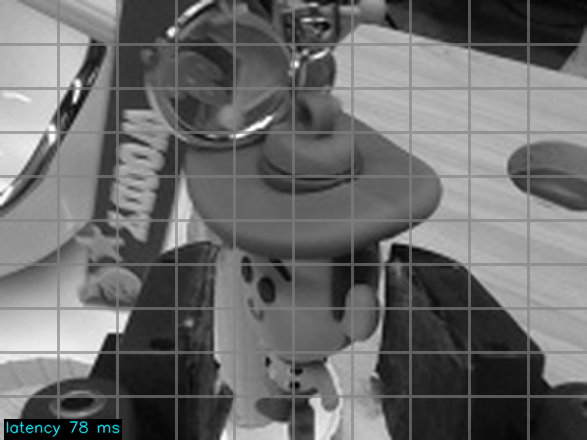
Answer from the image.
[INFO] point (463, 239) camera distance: 28.3 centimeters.
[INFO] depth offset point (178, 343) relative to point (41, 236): -14.6 centimeters.
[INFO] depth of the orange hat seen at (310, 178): 8.4 centimeters.
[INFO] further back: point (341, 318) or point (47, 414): Point (341, 318).
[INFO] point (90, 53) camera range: 21.1 centimeters.
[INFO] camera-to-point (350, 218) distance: 8.0 centimeters.
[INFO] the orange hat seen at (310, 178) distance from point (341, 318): 2.1 centimeters.
